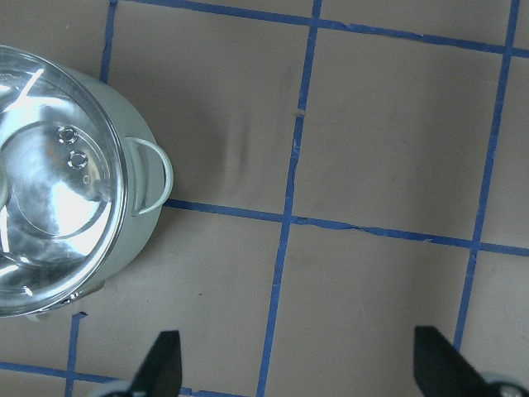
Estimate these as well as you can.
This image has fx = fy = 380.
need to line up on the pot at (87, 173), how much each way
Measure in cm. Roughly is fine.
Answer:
Left 21 cm, up 6 cm.
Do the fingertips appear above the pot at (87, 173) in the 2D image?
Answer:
No.
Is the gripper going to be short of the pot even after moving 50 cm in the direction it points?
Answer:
No.
